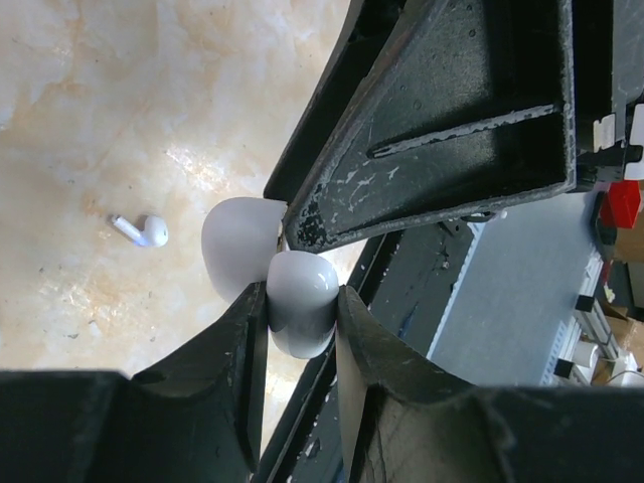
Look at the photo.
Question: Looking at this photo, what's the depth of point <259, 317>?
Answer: That's 0.113 m.

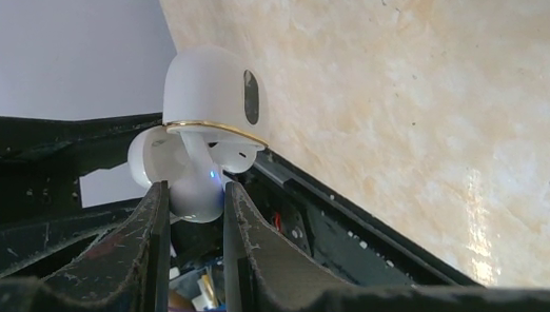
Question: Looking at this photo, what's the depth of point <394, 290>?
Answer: That's 0.036 m.

